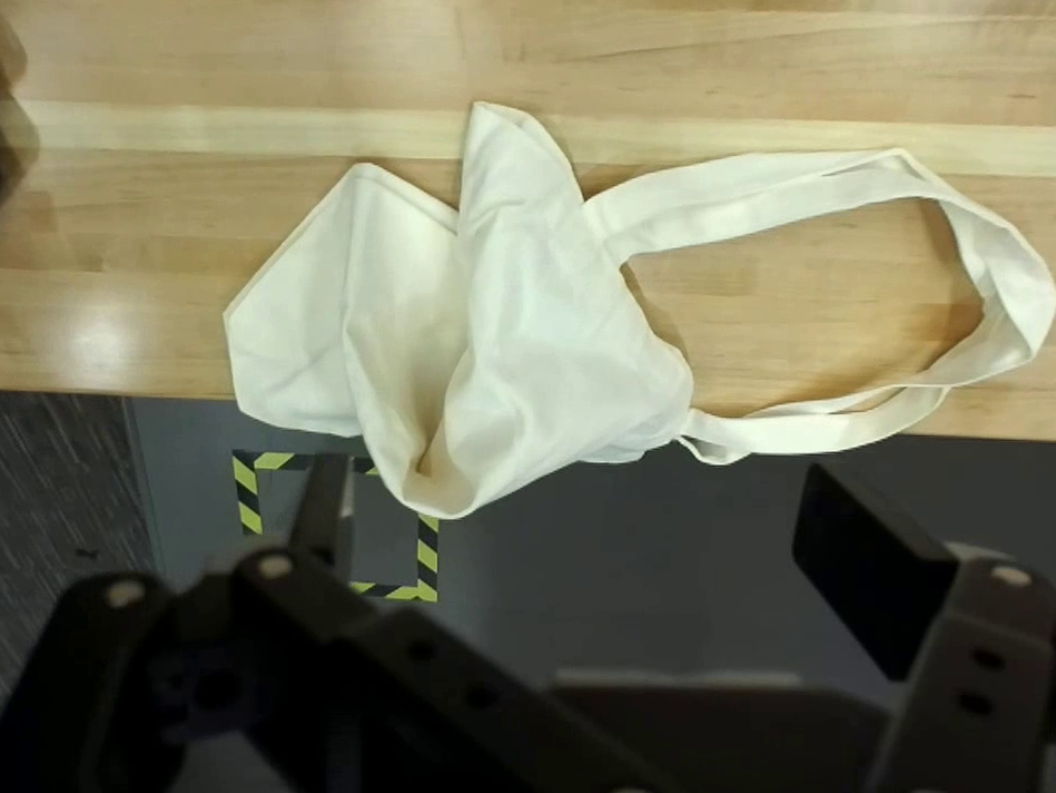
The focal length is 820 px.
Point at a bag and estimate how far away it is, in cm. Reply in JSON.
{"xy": [443, 335], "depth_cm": 51.3}
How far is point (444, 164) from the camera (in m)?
0.466
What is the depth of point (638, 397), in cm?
47.4
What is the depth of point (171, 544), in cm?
216.4
